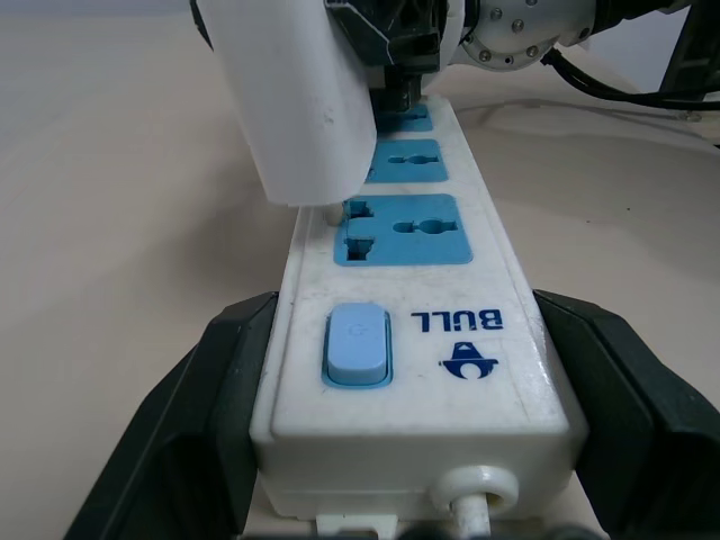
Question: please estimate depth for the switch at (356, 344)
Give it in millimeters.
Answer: 81 mm

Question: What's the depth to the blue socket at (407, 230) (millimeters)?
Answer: 122 mm

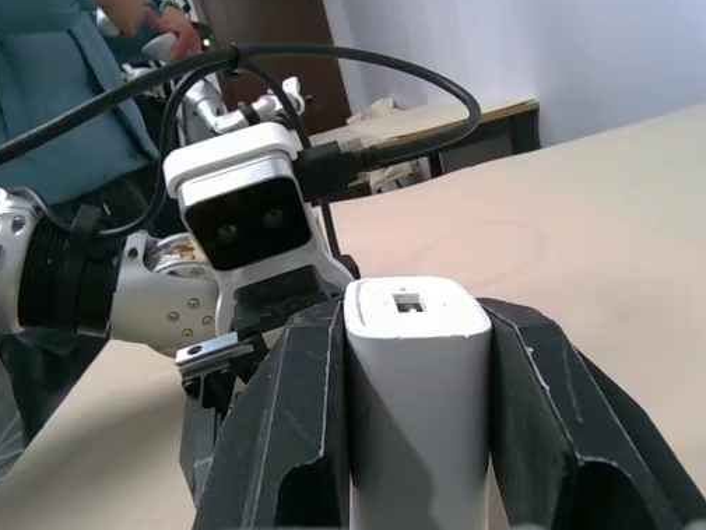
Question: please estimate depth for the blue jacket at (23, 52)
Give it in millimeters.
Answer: 900 mm

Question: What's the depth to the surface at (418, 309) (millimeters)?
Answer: 92 mm

